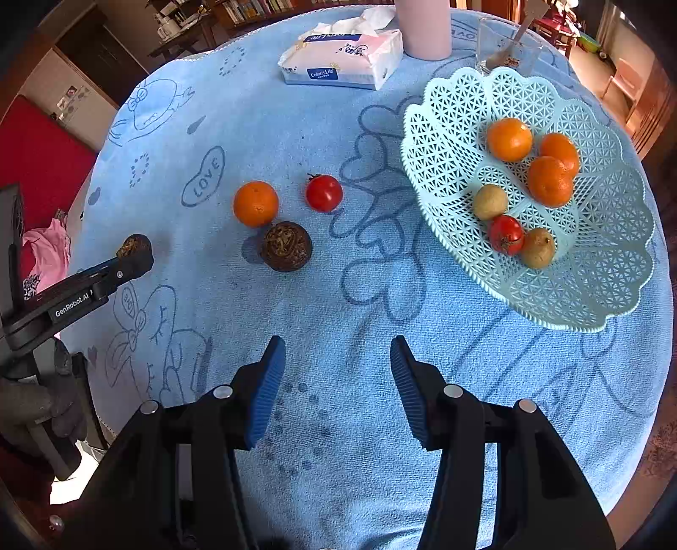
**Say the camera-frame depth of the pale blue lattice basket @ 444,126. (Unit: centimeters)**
16.6

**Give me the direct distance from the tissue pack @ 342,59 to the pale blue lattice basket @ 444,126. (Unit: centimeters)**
13.4

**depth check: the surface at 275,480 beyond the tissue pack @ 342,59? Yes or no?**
no

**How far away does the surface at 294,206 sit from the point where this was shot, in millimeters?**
215

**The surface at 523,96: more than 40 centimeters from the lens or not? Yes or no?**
no

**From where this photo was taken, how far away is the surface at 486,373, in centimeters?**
14.6

